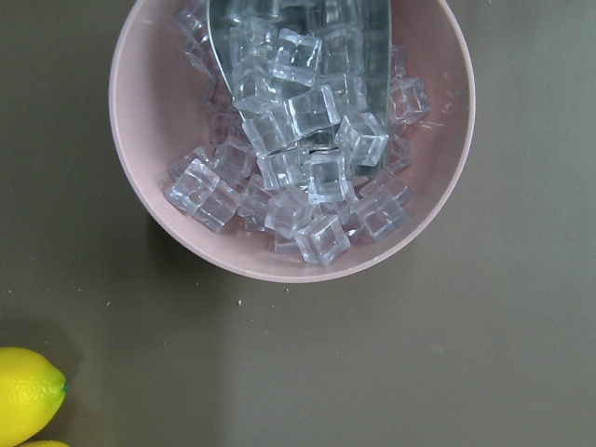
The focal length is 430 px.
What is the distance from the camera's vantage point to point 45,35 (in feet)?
1.062

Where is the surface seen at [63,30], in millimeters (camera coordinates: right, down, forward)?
(-178, -145, 324)

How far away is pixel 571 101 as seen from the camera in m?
0.341

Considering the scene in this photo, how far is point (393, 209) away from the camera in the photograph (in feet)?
0.855

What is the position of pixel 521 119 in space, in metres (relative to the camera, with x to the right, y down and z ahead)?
(0.176, -0.081, 0.340)

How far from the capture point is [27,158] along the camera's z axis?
32.4 cm

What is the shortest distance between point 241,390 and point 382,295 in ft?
0.431

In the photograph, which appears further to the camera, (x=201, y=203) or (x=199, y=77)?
(x=199, y=77)

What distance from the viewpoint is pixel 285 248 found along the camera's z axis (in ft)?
0.895

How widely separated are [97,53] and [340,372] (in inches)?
12.09

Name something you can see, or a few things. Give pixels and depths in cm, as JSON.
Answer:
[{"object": "ice bowl", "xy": [290, 141], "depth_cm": 24.7}]

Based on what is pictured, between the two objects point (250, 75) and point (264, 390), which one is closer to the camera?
point (250, 75)

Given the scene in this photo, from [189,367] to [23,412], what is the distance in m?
0.109

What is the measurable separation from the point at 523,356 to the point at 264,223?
9.40 inches

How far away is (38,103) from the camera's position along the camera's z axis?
12.75 inches

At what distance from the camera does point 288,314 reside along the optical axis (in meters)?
0.334

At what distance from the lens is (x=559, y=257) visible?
34.2 centimetres

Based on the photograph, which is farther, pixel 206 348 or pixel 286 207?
pixel 206 348
